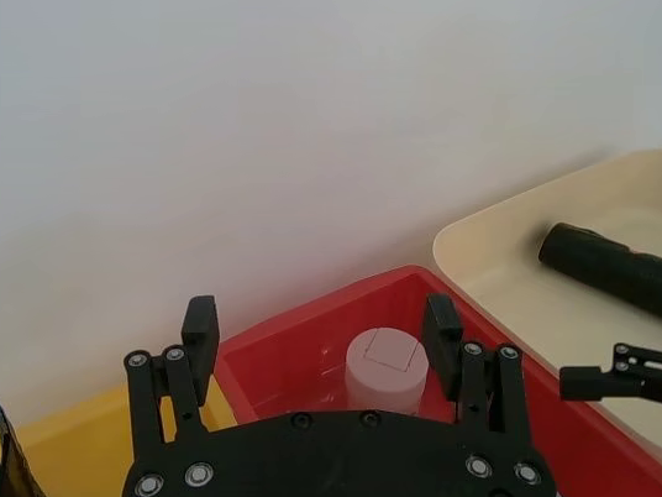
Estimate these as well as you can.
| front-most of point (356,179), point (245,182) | Point (245,182). |
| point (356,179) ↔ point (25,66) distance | 22.1 centimeters. |
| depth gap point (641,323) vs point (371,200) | 7.1 centimeters. |
